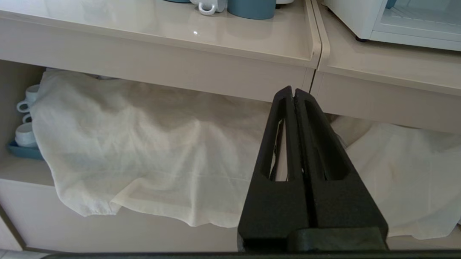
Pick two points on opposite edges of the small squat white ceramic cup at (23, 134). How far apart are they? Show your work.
Physical size ≈ 6.8 cm
Edge pixels: (21, 125), (27, 147)
Apparent size = √((27 − 21)² + (147 − 125)²) = 23 px
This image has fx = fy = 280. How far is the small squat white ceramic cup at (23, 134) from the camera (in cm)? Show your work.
Depth = focal length × physical size ÷ apparent size = 280 × 6.8 ÷ 23 = 82.8 cm
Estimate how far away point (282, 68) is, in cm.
50.9
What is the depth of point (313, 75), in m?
0.52
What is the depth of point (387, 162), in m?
0.74
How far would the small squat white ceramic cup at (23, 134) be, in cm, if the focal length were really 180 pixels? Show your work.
Depth = focal length × physical size ÷ apparent size = 180 × 6.8 ÷ 23 = 53.2 cm
